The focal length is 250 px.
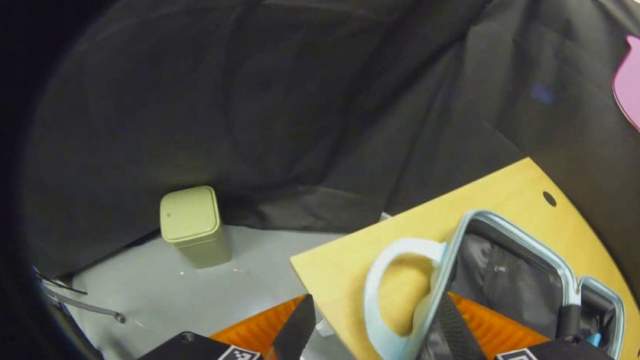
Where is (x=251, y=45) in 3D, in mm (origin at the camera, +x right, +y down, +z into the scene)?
(-146, -282, 383)

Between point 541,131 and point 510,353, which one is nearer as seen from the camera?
point 510,353

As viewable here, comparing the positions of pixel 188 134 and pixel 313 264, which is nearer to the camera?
pixel 313 264

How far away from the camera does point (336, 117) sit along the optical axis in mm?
650

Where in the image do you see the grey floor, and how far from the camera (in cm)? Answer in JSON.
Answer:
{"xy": [199, 293], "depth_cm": 79.4}

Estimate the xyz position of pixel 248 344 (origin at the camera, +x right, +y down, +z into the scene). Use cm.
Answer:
(-3.6, 7.6, 7.9)

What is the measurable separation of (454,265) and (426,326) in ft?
0.275

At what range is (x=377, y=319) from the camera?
15.2 centimetres

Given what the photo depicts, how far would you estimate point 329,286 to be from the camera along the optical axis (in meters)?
0.215

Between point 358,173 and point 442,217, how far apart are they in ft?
1.937

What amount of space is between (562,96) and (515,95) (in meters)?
0.153

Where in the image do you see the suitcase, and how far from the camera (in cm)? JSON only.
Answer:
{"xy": [504, 279], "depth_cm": 19.9}

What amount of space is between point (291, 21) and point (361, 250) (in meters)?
0.442

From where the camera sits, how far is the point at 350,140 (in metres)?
0.783

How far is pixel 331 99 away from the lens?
593 mm

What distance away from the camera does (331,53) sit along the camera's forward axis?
0.467 meters

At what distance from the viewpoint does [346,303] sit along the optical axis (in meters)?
0.202

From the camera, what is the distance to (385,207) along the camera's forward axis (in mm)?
1026

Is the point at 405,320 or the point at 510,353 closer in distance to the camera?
the point at 510,353

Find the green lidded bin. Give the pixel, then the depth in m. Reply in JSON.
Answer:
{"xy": [192, 223], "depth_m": 0.686}
